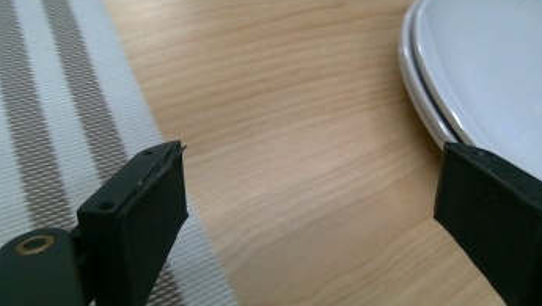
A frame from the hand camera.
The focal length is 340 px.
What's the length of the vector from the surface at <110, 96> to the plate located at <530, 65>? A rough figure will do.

approx. 237 millimetres

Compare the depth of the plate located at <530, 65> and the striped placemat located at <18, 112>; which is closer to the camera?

the striped placemat

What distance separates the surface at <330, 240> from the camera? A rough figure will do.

approx. 132 millimetres

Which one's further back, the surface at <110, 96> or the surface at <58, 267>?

the surface at <110, 96>

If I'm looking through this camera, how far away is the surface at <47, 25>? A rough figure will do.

approx. 157 millimetres

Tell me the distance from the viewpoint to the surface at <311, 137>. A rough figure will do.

approx. 156 millimetres

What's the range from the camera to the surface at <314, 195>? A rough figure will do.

approx. 141 millimetres

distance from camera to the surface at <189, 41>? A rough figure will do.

approx. 172 millimetres

